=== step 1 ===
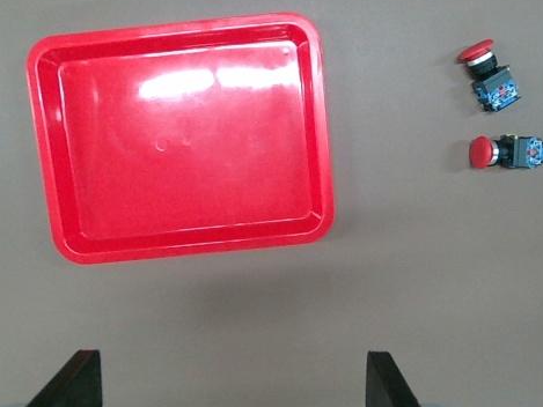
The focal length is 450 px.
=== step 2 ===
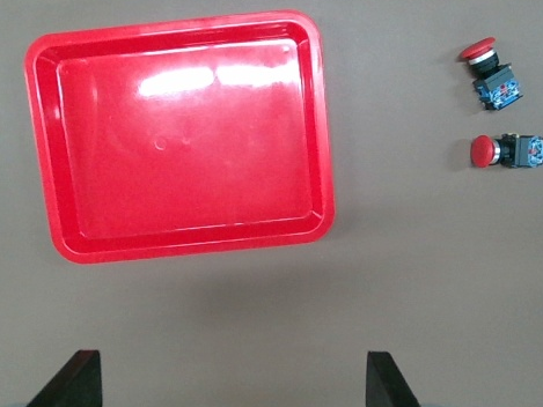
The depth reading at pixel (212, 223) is 21.5in.
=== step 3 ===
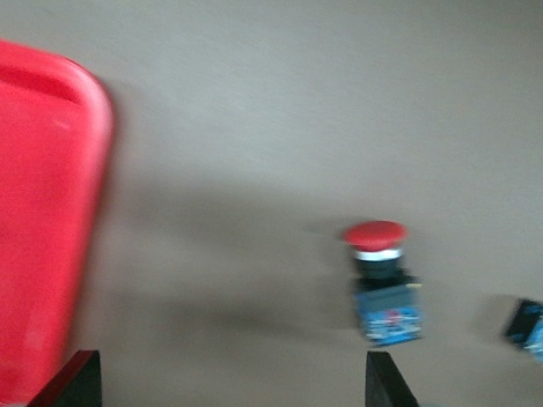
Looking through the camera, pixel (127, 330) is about 12.3in away.
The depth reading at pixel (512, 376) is 13.3in.
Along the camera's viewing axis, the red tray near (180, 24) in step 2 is 19.0in out.
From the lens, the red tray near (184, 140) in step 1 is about 21.0in away.
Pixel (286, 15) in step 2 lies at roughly 19.1in from the camera.
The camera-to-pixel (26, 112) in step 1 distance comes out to 20.7in.
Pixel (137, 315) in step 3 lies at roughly 12.3in from the camera.
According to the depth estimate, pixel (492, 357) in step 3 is 13.2in from the camera.
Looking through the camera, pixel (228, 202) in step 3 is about 12.1in away.
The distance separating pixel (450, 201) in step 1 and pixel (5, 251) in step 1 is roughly 21.9in.
